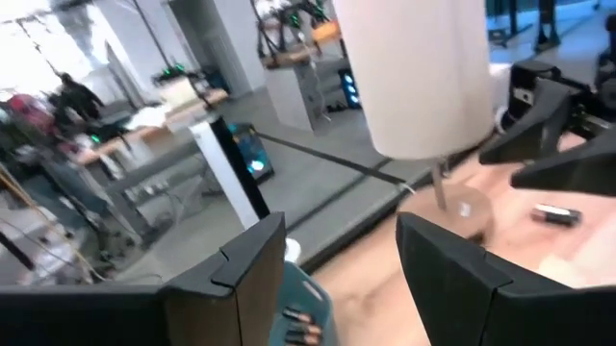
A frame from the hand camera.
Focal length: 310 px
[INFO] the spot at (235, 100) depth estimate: 17.0 feet
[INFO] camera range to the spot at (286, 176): 9.2 feet
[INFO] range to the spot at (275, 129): 13.4 feet
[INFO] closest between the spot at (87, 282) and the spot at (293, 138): The spot at (87, 282)
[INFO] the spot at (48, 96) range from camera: 8.0 feet
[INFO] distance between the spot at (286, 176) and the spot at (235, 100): 9.5 feet
